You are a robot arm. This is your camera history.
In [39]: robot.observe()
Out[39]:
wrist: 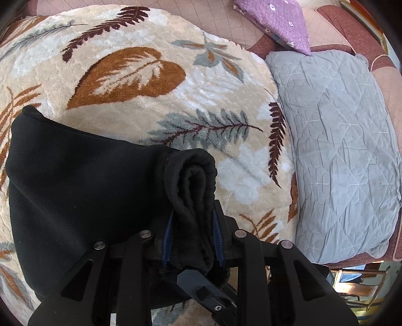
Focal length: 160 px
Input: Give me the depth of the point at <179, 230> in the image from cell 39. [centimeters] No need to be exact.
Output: 10 centimeters
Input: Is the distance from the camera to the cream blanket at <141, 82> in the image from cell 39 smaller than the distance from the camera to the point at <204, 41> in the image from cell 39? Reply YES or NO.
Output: YES
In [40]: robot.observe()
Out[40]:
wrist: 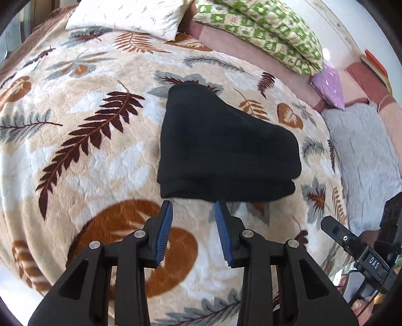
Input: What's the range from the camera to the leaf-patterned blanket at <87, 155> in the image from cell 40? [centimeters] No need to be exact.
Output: 16 centimeters
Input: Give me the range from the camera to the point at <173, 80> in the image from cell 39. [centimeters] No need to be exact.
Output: 20 centimeters
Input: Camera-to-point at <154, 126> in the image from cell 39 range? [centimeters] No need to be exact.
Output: 17 centimeters
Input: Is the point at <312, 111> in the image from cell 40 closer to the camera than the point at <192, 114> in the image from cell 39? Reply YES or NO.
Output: NO
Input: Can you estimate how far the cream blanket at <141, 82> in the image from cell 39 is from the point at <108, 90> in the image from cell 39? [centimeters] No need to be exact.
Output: 4 centimeters
